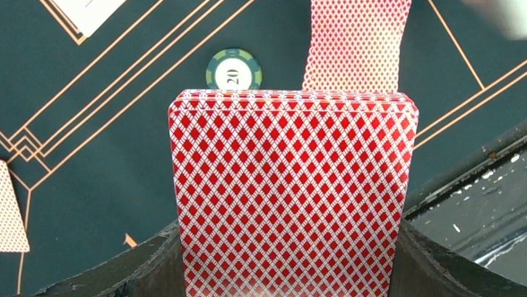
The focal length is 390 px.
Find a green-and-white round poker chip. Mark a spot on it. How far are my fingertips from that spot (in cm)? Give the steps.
Where the fingertips would meet: pixel (292, 216), depth ≈ 14.9 cm
Green-and-white round poker chip: pixel (232, 73), depth ≈ 28.1 cm
Ahead = object depth − fingertip depth = 28.1 − 14.9 = 13.2 cm
Right of the fingertips ≈ -4.5 cm
Down from the fingertips ≈ -8.8 cm
Distance = √(ahead² + right² + down²) = √(13.2² + (-4.5)² + (-8.8)²) = 16.5 cm
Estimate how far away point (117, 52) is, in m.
0.287
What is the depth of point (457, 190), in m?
0.311
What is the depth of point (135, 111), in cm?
30.1
